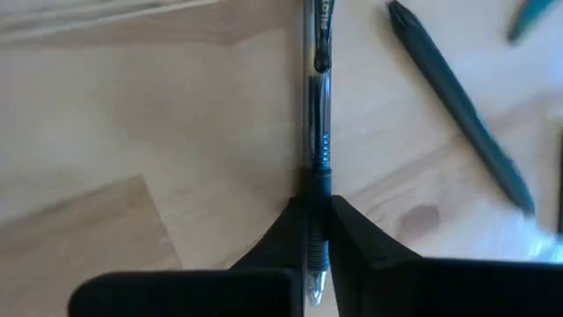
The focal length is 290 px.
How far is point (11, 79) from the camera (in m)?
0.07
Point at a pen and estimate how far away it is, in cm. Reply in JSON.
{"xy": [413, 36], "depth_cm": 11.3}
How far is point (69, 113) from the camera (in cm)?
7.8
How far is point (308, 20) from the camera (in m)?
0.10
